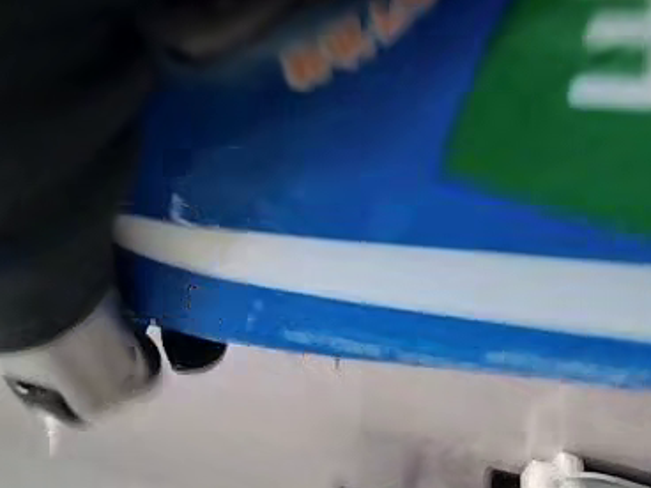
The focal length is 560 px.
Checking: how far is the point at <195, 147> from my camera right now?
The depth is 3.9 inches.
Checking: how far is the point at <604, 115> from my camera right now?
The depth is 3.5 inches.
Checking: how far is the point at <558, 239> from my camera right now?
The depth is 4.0 inches.
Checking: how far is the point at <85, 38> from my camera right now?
The depth is 2.7 inches.
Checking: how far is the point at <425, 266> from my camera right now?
The depth is 4.2 inches.
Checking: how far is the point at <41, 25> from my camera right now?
The depth is 2.4 inches.
